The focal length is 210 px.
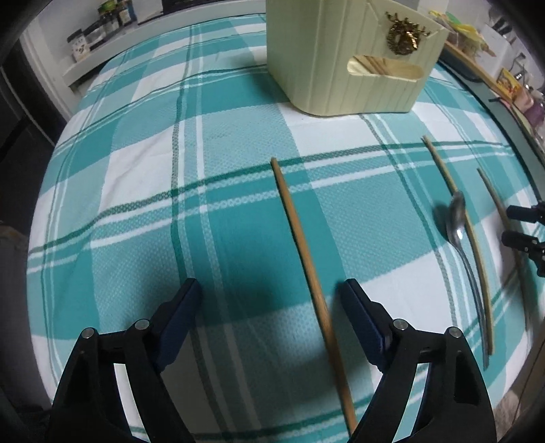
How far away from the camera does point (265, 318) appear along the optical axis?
110mm

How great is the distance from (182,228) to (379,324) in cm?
12.5

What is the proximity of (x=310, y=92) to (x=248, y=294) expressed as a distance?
0.527 ft

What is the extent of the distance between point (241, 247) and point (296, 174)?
64 mm

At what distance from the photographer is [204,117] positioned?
6.68 inches

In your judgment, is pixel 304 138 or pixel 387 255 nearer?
pixel 387 255

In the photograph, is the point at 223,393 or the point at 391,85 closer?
the point at 223,393

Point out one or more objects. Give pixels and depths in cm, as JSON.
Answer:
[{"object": "cream utensil holder", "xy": [344, 58], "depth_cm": 11.2}, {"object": "wooden chopstick", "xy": [301, 235], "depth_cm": 12.8}]

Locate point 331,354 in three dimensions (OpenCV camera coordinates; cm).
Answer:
(3.6, 7.5, 10.1)

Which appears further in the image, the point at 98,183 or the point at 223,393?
the point at 98,183

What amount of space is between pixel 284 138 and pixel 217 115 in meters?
0.070

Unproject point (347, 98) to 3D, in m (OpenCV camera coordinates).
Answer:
(0.068, -0.112, 0.152)

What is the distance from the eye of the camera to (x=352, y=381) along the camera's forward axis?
3.68 inches

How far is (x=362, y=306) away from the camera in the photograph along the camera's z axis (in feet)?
0.280

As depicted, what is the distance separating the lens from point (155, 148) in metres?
0.158

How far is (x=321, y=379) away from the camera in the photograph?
95 mm

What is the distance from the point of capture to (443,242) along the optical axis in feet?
0.406

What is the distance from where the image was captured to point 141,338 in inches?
2.43
